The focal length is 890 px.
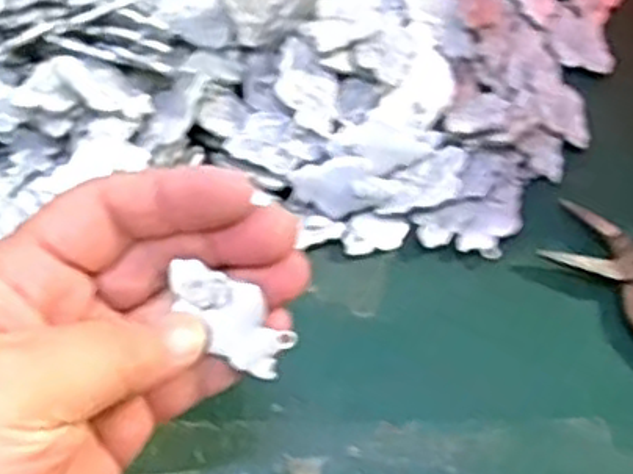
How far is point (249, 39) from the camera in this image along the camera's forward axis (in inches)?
14.37

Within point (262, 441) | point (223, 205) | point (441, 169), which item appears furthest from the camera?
point (441, 169)

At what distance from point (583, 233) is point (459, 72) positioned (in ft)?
0.267

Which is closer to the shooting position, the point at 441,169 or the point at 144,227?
the point at 144,227

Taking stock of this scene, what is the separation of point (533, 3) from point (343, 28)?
0.093 m

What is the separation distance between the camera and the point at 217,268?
243mm

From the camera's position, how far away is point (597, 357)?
34.4cm

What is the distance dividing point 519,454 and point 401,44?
16.3cm

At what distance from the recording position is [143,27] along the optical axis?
0.349 metres

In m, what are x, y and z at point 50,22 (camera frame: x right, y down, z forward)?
(-0.105, -0.085, 0.355)

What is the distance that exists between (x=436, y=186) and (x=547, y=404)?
0.092 metres

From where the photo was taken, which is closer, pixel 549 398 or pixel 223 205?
pixel 223 205

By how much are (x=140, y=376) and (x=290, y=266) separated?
0.051 m

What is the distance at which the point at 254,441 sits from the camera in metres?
0.320

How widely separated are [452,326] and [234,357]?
0.125 m

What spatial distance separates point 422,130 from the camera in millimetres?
362

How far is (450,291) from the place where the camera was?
35.0cm

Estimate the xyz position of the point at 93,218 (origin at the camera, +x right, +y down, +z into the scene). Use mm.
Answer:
(-58, -5, 229)

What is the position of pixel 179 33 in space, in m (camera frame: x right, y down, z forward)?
(-0.055, -0.081, 0.365)

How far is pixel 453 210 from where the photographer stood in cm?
36.0

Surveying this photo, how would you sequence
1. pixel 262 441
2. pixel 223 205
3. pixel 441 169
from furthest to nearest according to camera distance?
1. pixel 441 169
2. pixel 262 441
3. pixel 223 205

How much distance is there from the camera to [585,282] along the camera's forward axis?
35.5 centimetres

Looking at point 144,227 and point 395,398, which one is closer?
point 144,227
